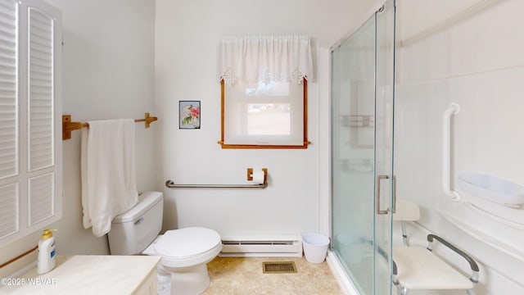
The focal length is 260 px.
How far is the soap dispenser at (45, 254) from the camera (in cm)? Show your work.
Edges: (46, 229), (46, 273)
Physical span ≈ 19.6 cm
Apparent span = 273 − 229 = 44 px
Depth = focal length × physical span ÷ apparent span = 260 × 19.6 ÷ 44 = 115.8 cm
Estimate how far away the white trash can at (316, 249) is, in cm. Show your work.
Edges: (315, 232), (315, 263)
Physical span ≈ 27.7 cm
Apparent span = 263 − 232 = 31 px
Depth = focal length × physical span ÷ apparent span = 260 × 27.7 ÷ 31 = 232.3 cm
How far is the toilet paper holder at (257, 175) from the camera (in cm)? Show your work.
Edges: (246, 175), (267, 175)
Physical span ≈ 19.9 cm
Apparent span = 267 − 246 = 21 px
Depth = focal length × physical span ÷ apparent span = 260 × 19.9 ÷ 21 = 246.4 cm
